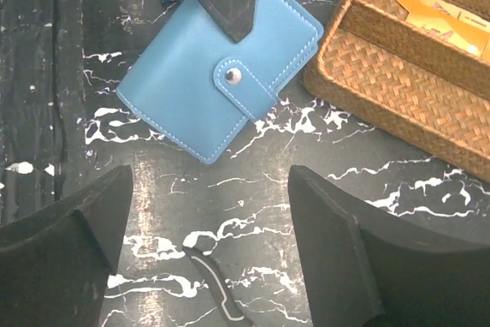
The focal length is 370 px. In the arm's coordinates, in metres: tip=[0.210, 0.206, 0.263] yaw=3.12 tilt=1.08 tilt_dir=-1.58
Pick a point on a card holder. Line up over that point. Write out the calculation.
Card holder: pixel (202, 83)
Going straight down, the gripper lands at: (208, 189)
Gap right in the image ≈ 0.002 m
Gap up in the image ≈ 0.052 m
Image right, in the arm's axes = (cos(yaw), sin(yaw)) = (cos(3.12), sin(3.12)) = (-1.000, 0.022)
Image up, in the arm's axes = (-sin(yaw), cos(yaw)) = (-0.022, -1.000)
Move = gap right × image right + gap up × image up = 0.002 × (-1.000, 0.022) + 0.052 × (-0.022, -1.000) = (-0.003, -0.052) m
Goal = tip + move = (0.210, 0.206) + (-0.003, -0.052) = (0.207, 0.154) m
Distance to move = √((-0.003)² + (-0.052)²) = 0.052 m
Lined up before the move (within 0.02 m)? 0.052 ≥ 0.02, so no
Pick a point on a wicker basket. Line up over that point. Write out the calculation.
Wicker basket: pixel (469, 112)
Going straight down, the gripper lands at: (208, 189)
Gap right in the image ≈ 0.283 m
Gap up in the image ≈ 0.078 m
Image right, in the arm's axes = (cos(yaw), sin(yaw)) = (cos(3.12), sin(3.12)) = (-1.000, 0.022)
Image up, in the arm's axes = (-sin(yaw), cos(yaw)) = (-0.022, -1.000)
Move = gap right × image right + gap up × image up = 0.283 × (-1.000, 0.022) + 0.078 × (-0.022, -1.000) = (-0.285, -0.072) m
Goal = tip + move = (0.210, 0.206) + (-0.285, -0.072) = (-0.075, 0.134) m
Distance to move = √((-0.285)² + (-0.072)²) = 0.294 m
Lined up before the move (within 0.02 m)? 0.294 ≥ 0.02, so no
